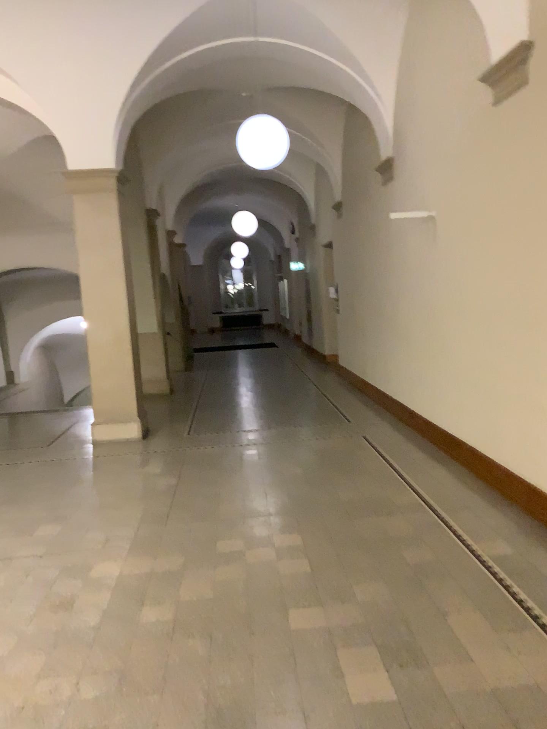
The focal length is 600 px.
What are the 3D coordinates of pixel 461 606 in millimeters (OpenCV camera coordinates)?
(997, 1317, 3180)

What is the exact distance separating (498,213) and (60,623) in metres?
3.99

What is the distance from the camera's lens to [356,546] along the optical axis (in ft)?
13.0

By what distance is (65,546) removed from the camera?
13.8 ft

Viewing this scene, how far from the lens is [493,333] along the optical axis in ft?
15.5

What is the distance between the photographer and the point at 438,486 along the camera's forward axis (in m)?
4.91

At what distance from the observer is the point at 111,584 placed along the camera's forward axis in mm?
3646

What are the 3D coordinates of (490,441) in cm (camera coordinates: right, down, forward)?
(177, 69, 491)

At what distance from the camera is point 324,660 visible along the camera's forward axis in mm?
2795

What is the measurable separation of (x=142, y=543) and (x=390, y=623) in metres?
1.89

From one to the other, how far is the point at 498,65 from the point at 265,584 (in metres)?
3.71

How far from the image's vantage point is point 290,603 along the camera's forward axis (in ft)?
10.9

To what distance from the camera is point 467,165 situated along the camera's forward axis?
4.84 meters

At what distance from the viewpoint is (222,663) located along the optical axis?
9.24 feet

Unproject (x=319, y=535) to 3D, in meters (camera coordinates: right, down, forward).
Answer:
(0.32, 1.24, 4.18)

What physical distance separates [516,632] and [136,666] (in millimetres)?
1825
